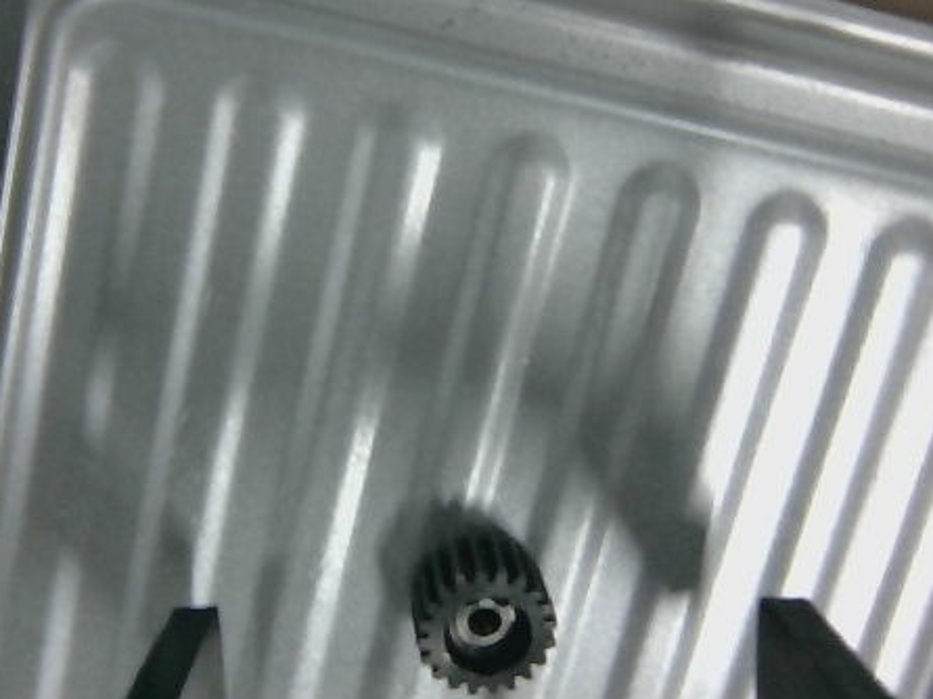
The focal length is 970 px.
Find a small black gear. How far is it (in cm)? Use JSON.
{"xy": [484, 618], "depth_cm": 15.1}
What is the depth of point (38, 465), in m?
0.149
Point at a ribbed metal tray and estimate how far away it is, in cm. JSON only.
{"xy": [304, 210], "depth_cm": 14.4}
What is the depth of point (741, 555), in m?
0.160
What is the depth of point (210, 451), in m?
0.150
